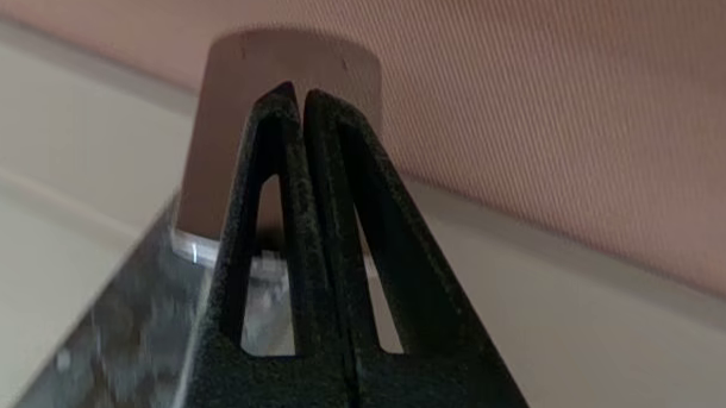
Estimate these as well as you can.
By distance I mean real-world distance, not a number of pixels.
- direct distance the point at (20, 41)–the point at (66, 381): 0.162m
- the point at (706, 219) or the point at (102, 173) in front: The point at (706, 219)
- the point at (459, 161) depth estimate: 0.245m
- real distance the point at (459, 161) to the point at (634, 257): 0.059m
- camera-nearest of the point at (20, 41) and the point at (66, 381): The point at (66, 381)
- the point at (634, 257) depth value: 0.246m
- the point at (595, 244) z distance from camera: 0.248m
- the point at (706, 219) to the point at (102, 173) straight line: 0.212m
